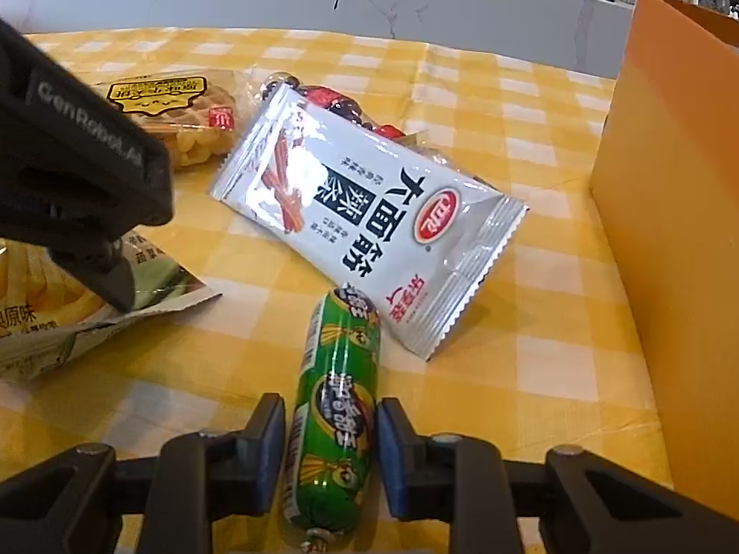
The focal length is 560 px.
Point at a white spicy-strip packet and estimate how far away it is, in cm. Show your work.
Location: (379, 217)
Opposite edges: (321, 270), (404, 146)
Span in pixels = √((404 − 321)² + (270 − 146)²) = 149 px
Physical span ≈ 5.7 cm
Depth = focal length × physical span / span in pixels = 560 × 5.7 / 149 = 21.4 cm
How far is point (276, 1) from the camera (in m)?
1.493
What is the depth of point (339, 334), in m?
0.148
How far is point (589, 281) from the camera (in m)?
0.226
